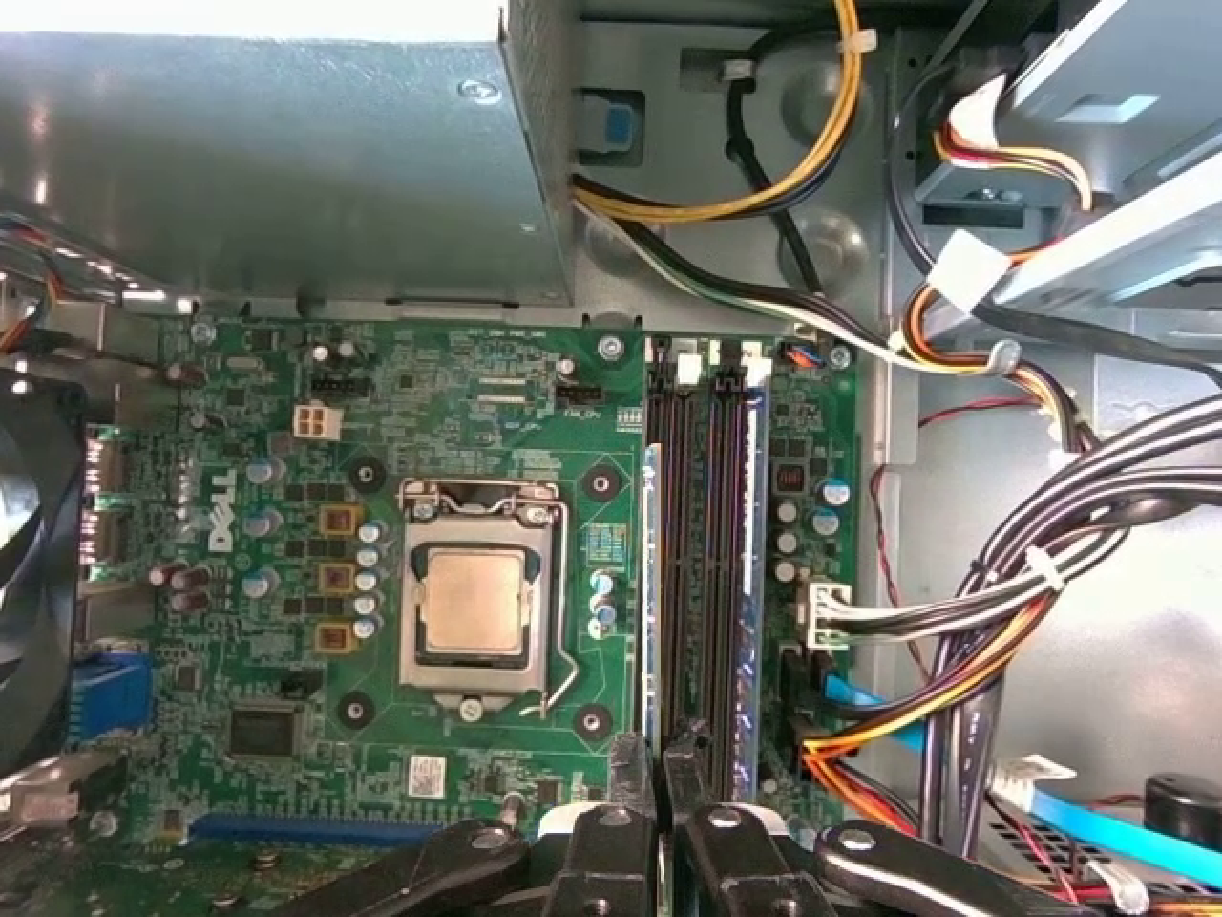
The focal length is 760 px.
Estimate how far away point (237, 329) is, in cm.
24.5
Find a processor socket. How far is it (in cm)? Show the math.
Position in the image: (485, 558)
Edge pixels: (481, 707), (484, 480)
Apparent size = sqrt((484 - 481)**2 + (707 - 480)**2) = 227 px
True size ~ 7.1 cm
Depth = focal length * true size / apparent size = 760 * 7.1 / 227 = 23.8 cm
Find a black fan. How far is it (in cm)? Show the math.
Position in the image: (41, 409)
Edge pixels: (43, 381), (43, 757)
Apparent size = 757 - 381 = 376 px
True size ~ 9.1 cm
Depth = focal length * true size / apparent size = 760 * 9.1 / 376 = 18.4 cm
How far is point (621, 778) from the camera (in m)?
0.12
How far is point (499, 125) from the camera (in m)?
0.13
